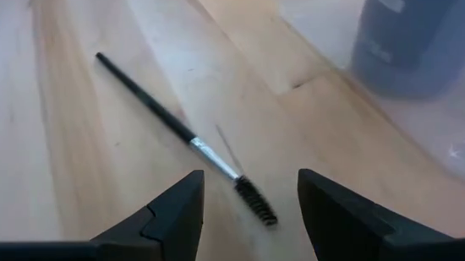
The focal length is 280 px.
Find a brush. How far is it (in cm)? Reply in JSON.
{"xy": [249, 193], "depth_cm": 11.8}
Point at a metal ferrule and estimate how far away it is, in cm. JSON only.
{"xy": [196, 143], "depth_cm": 13.6}
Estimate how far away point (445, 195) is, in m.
0.106
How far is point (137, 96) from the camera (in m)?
0.161
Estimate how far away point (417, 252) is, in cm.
4.9
